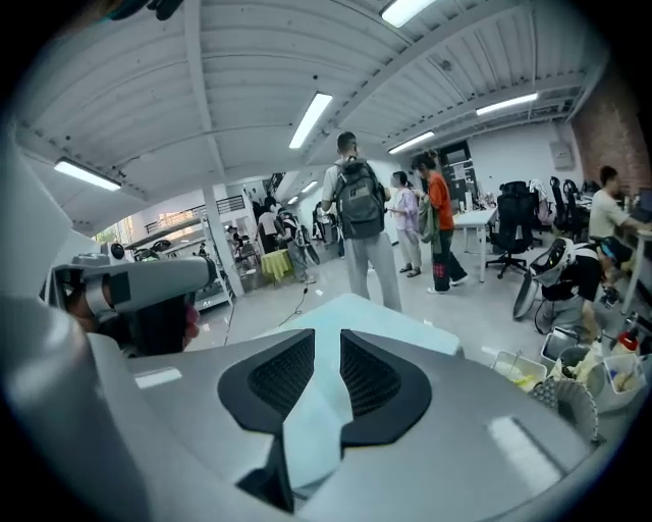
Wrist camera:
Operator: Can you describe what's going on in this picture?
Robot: A wide, fisheye view shows a bright indoor room with a white ribbed ceiling and long strip lights, with a gripper's dark ribbed jaws in the foreground. Several people are standing around, and one person is sitting at a desk on the right. Office chairs, desks, and some bins and containers fill the right side.
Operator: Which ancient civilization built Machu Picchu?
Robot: The Inca
Operator: Tell me: the spot at (288,231) or the spot at (450,350), which is nearer the camera?
Robot: The spot at (450,350)
Operator: From the camera, how far is the spot at (202,180), in m?
Robot: 2.75 m
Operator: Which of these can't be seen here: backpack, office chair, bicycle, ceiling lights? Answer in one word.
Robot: Bicycle
Operator: How far is the table at (351,309) from me, looking through this camera, in m?
Robot: 0.73 m
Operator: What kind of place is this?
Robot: An indoor workshop or office
Operator: Which is closer to the camera if you compare the spot at (327,380) and the spot at (267,270)?
Robot: The spot at (327,380)
